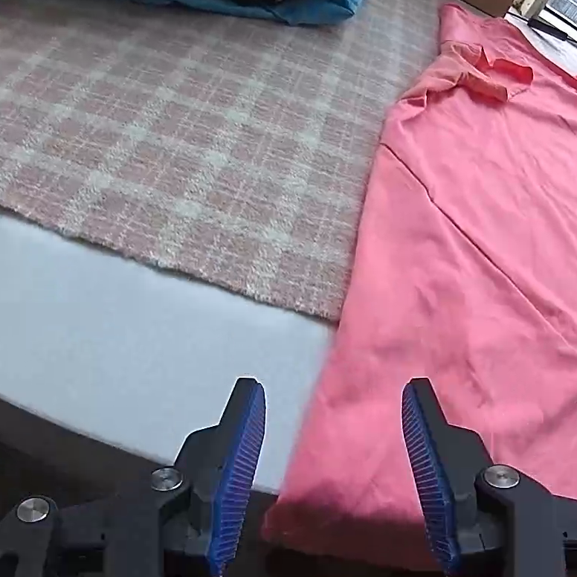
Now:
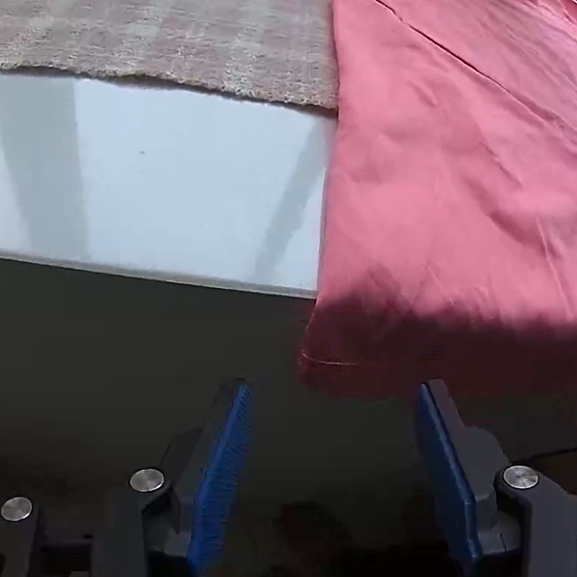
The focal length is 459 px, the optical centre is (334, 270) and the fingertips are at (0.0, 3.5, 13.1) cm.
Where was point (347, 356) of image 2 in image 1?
[298, 532]
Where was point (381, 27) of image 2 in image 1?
[409, 212]
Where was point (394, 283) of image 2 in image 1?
[338, 494]
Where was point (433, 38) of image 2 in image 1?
[458, 221]
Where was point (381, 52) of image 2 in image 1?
[398, 248]
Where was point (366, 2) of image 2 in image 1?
[402, 177]
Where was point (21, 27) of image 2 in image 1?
[81, 181]
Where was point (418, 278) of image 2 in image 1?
[360, 491]
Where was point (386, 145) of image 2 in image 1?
[371, 364]
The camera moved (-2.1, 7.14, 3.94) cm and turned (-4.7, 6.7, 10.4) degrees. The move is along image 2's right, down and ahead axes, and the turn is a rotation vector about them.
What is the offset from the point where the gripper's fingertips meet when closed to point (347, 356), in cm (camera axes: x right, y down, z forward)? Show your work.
In image 1: (298, 532)
Lens distortion: too large to triangulate
Depth by eye ≈ 13.6 cm
Right of the camera = (x − centre x) × depth ÷ focal length = (347 − 334) × 13.6 ÷ 459 = 0.4 cm
Down from the camera = (y − centre y) × depth ÷ focal length = (356 − 270) × 13.6 ÷ 459 = 2.5 cm
Offset = (right, down, depth) − fingertips = (0.4, 2.5, 13.6) − (0.0, 3.5, 13.1) = (0.4, -1.0, 0.5) cm
Is that point where the fingertips would close? maybe
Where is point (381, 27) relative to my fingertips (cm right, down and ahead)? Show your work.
In image 1: (409, 212)
Lens distortion: too large to triangulate
Depth by eye ≈ 21.8 cm
Right of the camera ≈ 2.5 cm
Down from the camera ≈ -12.9 cm
Offset = (right, down, depth) − fingertips = (2.5, -12.9, 21.8) − (0.0, 3.5, 13.1) = (2.5, -16.4, 8.7) cm
Is that point where the fingertips would close? no
